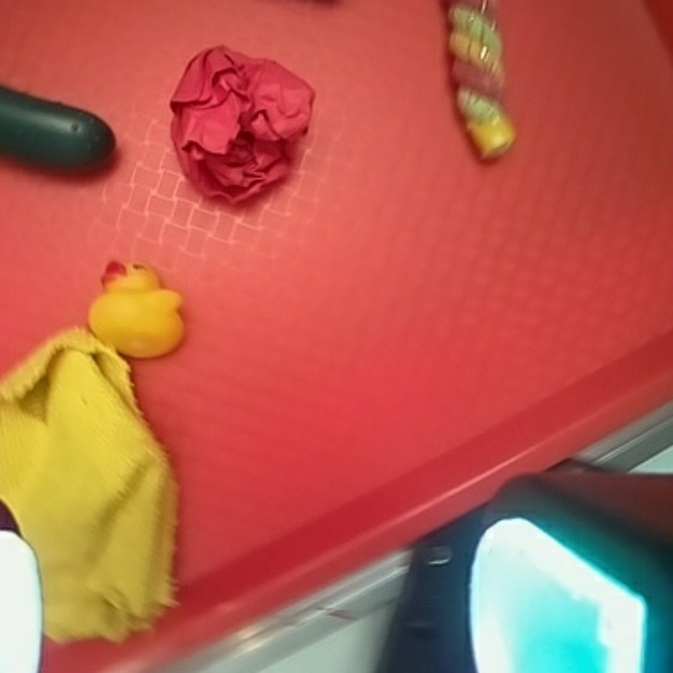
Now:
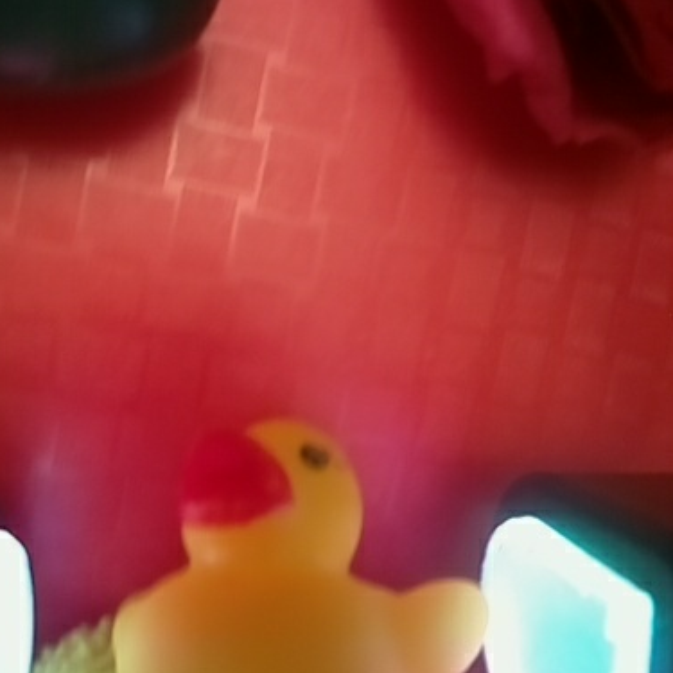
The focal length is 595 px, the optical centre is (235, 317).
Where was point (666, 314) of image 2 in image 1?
[276, 262]
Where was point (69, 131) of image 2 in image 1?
[81, 186]
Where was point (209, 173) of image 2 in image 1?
[119, 201]
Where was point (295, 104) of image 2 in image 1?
[146, 183]
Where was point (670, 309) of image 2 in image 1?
[278, 260]
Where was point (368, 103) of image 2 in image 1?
[169, 184]
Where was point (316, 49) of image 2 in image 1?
[155, 167]
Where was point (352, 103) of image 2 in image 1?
[164, 183]
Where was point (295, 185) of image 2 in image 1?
[144, 207]
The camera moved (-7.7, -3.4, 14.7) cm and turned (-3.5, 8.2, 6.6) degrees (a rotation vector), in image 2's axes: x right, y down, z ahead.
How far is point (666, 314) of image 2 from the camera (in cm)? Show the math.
Same point in image 1: (276, 262)
Lens distortion: too large to triangulate
Depth ≈ 7.6 cm
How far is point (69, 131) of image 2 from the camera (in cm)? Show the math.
Same point in image 1: (81, 186)
Lens distortion: small
Corrected for the turn = (81, 186) rotated by (3.5, -8.2, -6.6) degrees = (-35, 165)
Parallax in x = -35 − 69 = -104 px
Pixels from centre = -35 − 235 = -270 px
Depth = (focal length × move right − pixels from centre × move ahead) / parallax = (595 × (-7.7) − (-270) × 14.7) / (-104) = (-4581.5 − (-3969)) / (-104) = -612.5 / (-104) = 5.9 cm
